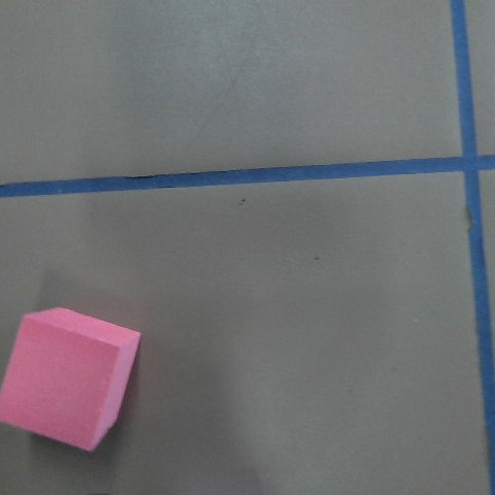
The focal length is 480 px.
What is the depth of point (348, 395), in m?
0.325
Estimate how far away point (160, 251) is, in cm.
33.4
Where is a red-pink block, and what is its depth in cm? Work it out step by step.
Pixel: (70, 365)
Opposite edges: (47, 436), (86, 315)
Size in the image = sqrt((86 - 47)**2 + (436 - 315)**2) = 127 px
Real size ~ 7.8 cm
Distance from the camera = focal length * real size / size in the image = 480 * 7.8 / 127 = 29.5 cm
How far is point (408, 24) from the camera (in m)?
0.335
